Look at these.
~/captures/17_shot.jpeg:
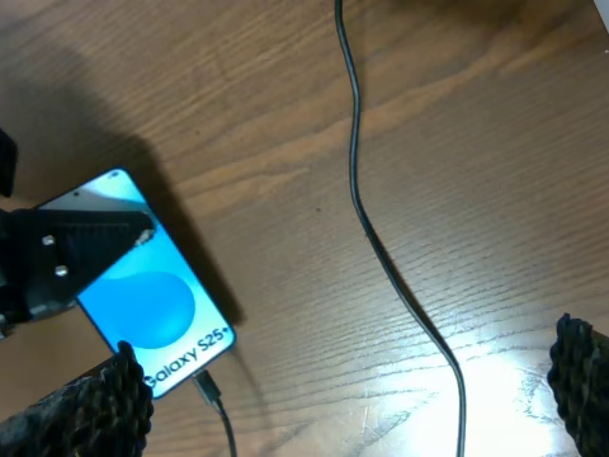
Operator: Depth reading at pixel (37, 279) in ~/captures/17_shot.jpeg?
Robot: Looks like 26.1 cm.
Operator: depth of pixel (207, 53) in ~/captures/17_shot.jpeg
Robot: The depth is 30.9 cm.
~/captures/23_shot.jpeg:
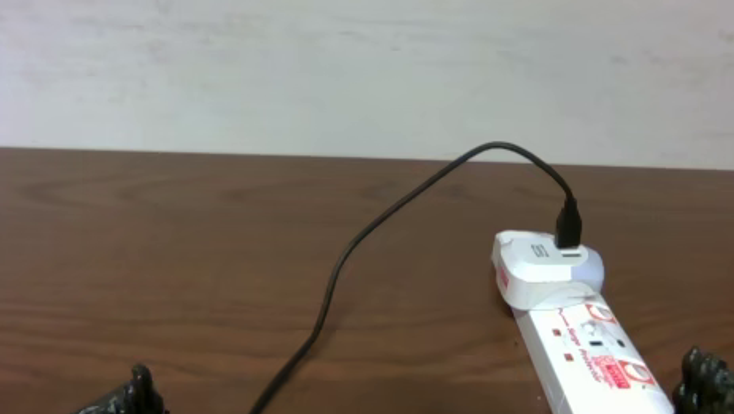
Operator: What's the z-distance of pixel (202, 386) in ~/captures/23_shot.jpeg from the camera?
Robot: Close to 31.1 cm.
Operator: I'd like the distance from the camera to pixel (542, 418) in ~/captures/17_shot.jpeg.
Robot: Estimated at 26.5 cm.
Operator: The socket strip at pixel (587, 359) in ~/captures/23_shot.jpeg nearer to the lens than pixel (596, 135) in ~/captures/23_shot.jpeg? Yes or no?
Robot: Yes.
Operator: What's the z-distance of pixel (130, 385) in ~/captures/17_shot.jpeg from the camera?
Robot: 9.3 cm or so.
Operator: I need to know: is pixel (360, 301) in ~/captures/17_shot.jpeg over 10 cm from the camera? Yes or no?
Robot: Yes.
